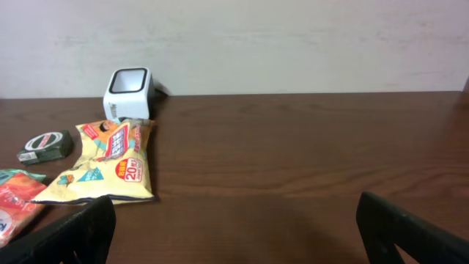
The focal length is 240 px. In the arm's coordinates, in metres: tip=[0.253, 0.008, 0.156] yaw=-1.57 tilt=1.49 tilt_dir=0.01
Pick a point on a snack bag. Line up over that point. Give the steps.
Snack bag: at (110, 165)
Where the gripper would land: below the image
Error right in the image ~ -0.166 m
Error up in the image ~ 0.180 m
Image right, in the arm's axes = (cos(yaw), sin(yaw)) = (cos(-1.57), sin(-1.57)) = (0.001, -1.000)
Image up, in the arm's axes = (-sin(yaw), cos(yaw)) = (1.000, 0.001)
Move = error right * image right + error up * image up = -0.166 * (0.001, -1.000) + 0.180 * (1.000, 0.001) = (0.180, 0.166) m
New position = tip + move = (0.253, 0.008) + (0.180, 0.166) = (0.433, 0.174) m
Length of the move = sqrt(0.180**2 + 0.166**2) = 0.245 m
Lined up before moving (within 0.02 m)? 0.245 >= 0.02, so no
